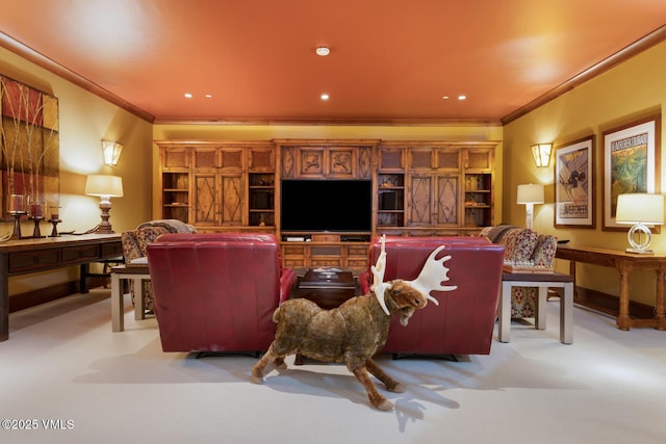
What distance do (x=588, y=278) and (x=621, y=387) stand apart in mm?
2589

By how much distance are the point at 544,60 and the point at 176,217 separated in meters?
5.95

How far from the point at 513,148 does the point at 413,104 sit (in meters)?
2.03

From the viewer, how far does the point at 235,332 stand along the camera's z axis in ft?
7.32

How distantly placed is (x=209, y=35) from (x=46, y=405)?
3145mm

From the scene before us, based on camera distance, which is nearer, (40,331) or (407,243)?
(407,243)

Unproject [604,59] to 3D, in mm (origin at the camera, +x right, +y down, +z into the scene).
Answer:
(2980, -1785, 3879)

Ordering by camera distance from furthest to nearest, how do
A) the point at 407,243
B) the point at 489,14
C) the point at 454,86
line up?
1. the point at 454,86
2. the point at 489,14
3. the point at 407,243

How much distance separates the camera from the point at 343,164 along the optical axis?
5969 mm

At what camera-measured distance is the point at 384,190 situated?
6230 mm

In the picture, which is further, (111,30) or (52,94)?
(52,94)

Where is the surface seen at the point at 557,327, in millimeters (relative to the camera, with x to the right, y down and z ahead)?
(2025, 949, 3186)

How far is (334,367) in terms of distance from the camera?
7.43 ft

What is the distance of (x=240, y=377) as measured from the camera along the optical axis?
2.11 m

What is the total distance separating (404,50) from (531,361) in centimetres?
305

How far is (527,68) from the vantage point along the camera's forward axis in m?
4.11

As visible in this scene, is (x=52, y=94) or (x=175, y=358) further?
(x=52, y=94)

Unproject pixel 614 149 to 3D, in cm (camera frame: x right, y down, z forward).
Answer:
(309, -80, 387)

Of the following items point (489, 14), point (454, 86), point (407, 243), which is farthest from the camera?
point (454, 86)

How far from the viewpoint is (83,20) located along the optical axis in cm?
311

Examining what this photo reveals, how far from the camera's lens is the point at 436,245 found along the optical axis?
80.8 inches

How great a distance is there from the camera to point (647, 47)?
3.44m

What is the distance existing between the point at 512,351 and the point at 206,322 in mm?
2160
